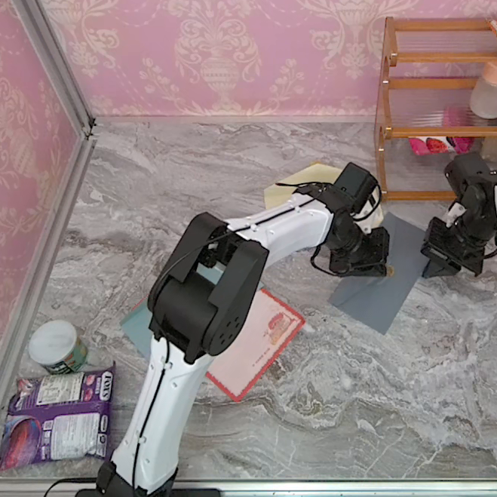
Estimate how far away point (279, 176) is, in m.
1.127
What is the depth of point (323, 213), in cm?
73.2
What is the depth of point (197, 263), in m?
0.591
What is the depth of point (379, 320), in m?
0.940
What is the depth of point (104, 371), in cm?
86.8
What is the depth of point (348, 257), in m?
0.887
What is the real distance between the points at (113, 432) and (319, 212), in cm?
46.6
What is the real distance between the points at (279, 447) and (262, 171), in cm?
52.0
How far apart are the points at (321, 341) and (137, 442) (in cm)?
35.3
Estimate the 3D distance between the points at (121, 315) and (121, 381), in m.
0.111
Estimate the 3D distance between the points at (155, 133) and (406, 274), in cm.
61.5
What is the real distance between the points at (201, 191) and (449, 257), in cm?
50.2
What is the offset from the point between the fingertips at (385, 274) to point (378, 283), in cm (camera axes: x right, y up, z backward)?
-1.3, -1.4, 1.0
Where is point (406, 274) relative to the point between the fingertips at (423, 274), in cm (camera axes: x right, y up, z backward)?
-2.8, -0.3, -1.5
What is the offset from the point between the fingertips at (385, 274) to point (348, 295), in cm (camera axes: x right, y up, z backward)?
-6.7, -3.2, 2.3
